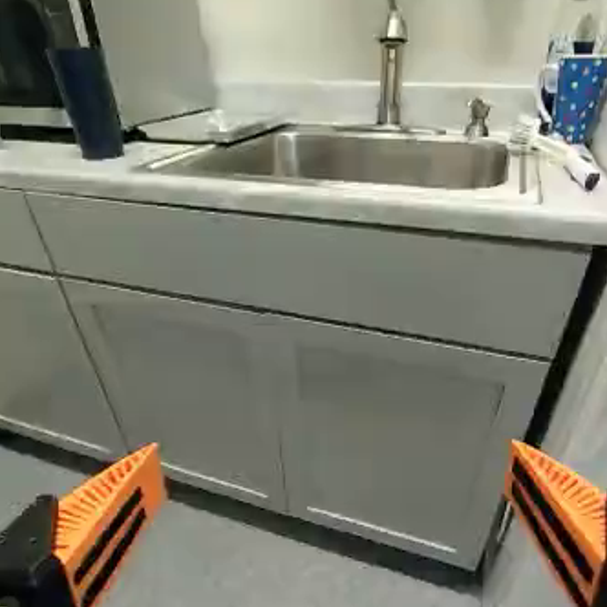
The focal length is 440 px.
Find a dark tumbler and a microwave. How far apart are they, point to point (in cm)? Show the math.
Dark tumbler: at (85, 99), depth: about 70.4 cm
Microwave: at (141, 33), depth: about 87.1 cm
Gap in the image plane: about 23.5 cm
Depth gap = 87.1 - 70.4 = 16.7 cm
Total distance = sqrt(gap in the image plane^2 + depth gap^2) = sqrt(23.5^2 + 16.7^2) = 28.8 cm
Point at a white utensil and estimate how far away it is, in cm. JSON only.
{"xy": [571, 165], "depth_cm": 62.0}
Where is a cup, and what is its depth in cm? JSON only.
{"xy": [582, 99], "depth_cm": 76.4}
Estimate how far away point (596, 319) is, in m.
0.538
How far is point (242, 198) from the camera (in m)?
0.616
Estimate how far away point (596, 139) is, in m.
0.761
